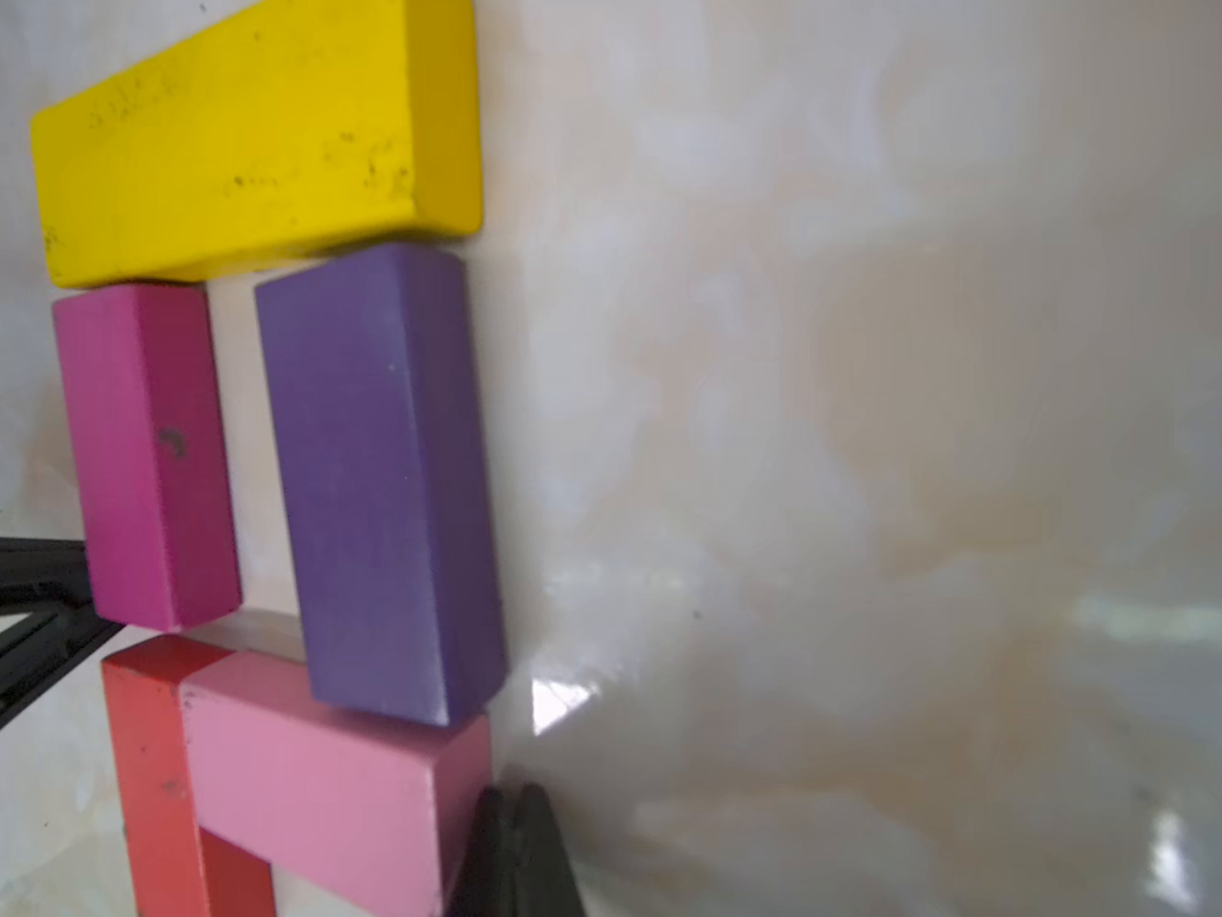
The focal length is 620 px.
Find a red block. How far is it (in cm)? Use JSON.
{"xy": [204, 885], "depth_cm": 12.2}
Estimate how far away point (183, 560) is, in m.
0.116
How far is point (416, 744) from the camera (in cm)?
9.1
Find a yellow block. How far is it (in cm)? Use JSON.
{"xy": [289, 139], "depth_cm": 8.5}
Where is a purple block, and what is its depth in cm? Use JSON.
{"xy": [369, 353], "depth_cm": 8.3}
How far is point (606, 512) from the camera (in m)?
0.087
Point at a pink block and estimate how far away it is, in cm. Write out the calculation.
Position in the image: (130, 334)
Endpoints: (75, 467), (223, 447)
Span in the image = sqrt((223 - 75)^2 + (467 - 447)^2) = 149 px
True span: about 2.9 cm
Depth = focal length * true span / span in the image = 620 * 2.9 / 149 = 12.1 cm
